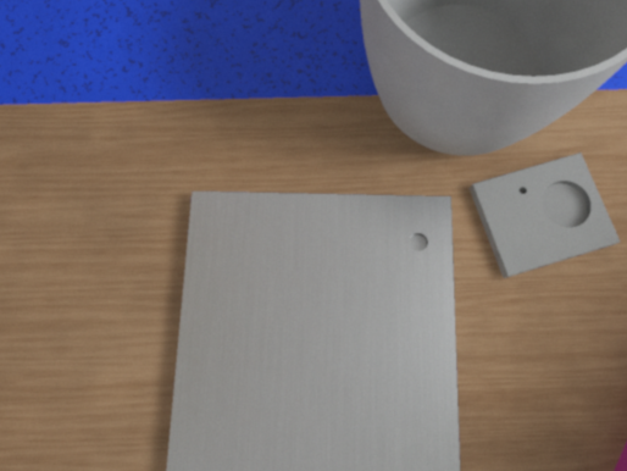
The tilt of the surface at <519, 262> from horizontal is 0 degrees.
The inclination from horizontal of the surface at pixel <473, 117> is 85 degrees.
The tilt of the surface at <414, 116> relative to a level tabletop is 81 degrees.
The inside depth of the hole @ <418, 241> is 0.5cm.
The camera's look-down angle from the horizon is 76 degrees.
